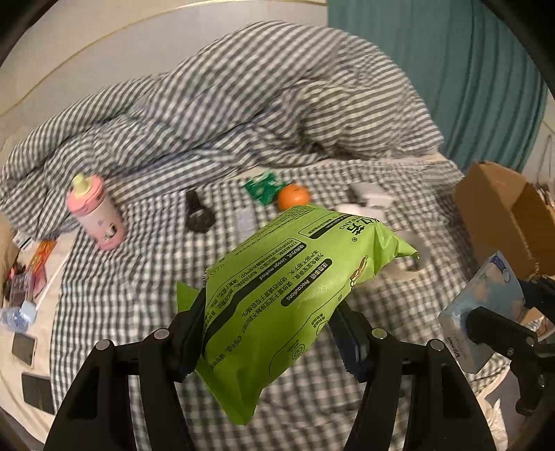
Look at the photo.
Operator: I'd like the distance from the camera to the surface at (x=352, y=343).
Robot: It's 3 inches away.
Operator: Which is the more distant of the surface at (x=125, y=206) and the surface at (x=308, y=353)?
Robot: Looks like the surface at (x=125, y=206).
Operator: Can you tell how far the surface at (x=300, y=343) is from the camera?
Robot: 3 inches or so.
